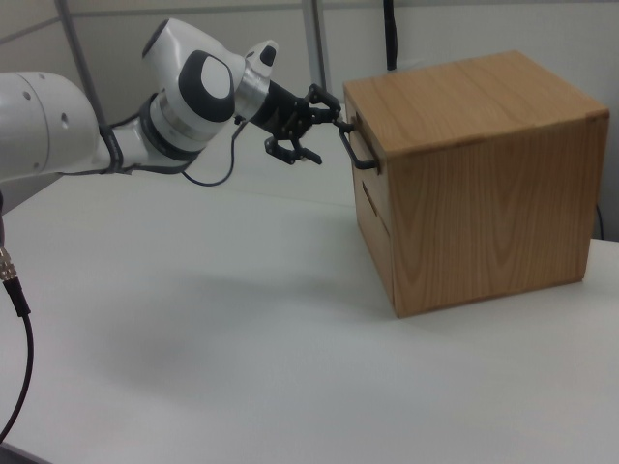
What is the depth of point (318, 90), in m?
0.949
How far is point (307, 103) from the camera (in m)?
0.953
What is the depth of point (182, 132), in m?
0.809
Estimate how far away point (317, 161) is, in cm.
103.7
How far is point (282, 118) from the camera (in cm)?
93.2
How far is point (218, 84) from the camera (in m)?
0.803
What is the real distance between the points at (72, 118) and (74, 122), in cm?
0.5
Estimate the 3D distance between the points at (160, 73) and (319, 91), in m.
0.262
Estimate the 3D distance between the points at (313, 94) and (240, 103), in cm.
12.4
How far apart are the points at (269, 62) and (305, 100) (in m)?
0.085
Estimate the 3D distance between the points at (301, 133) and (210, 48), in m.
0.216
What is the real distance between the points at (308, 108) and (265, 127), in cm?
7.7
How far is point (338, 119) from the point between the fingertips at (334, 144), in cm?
5.7
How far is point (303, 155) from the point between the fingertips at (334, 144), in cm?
5.9
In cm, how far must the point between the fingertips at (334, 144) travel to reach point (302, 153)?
6.0
